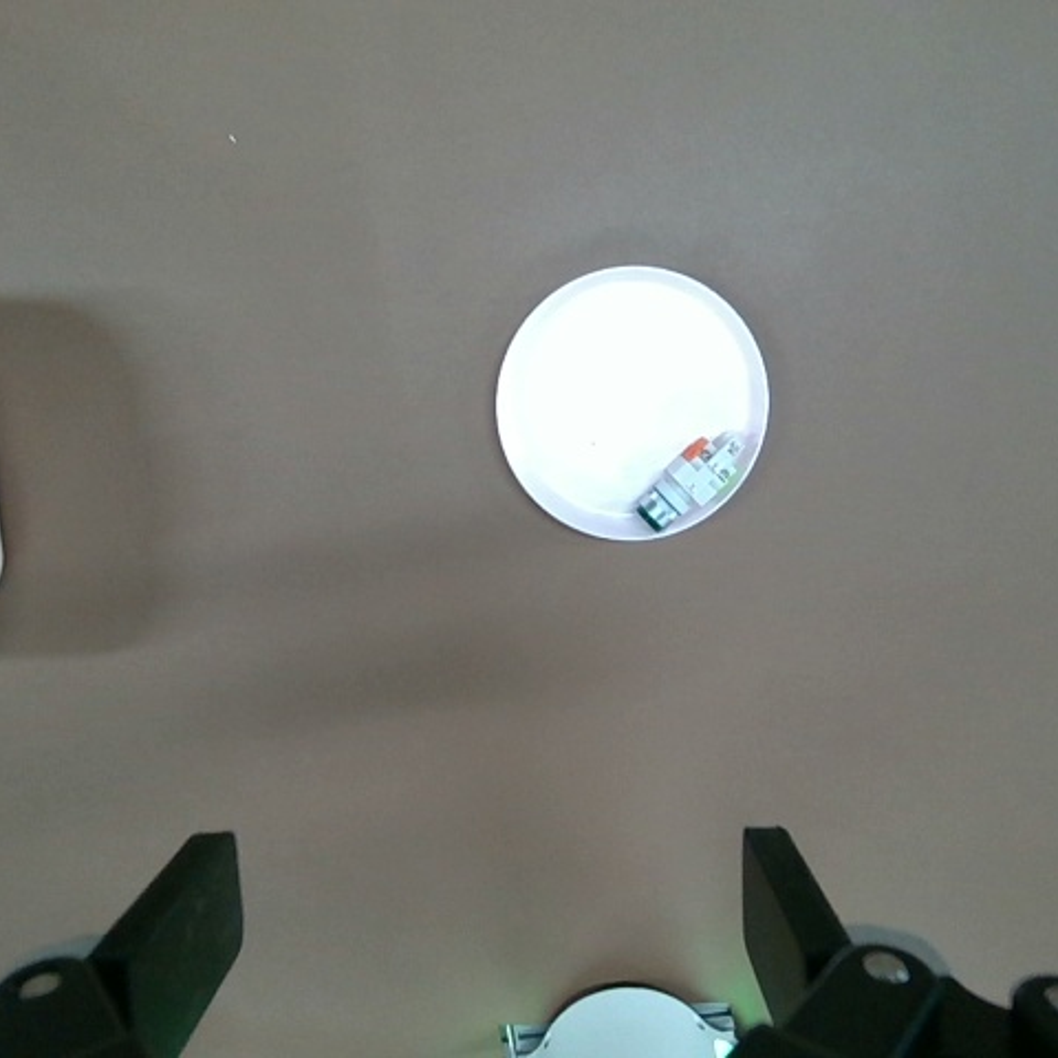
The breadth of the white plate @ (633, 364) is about 18.5 cm.
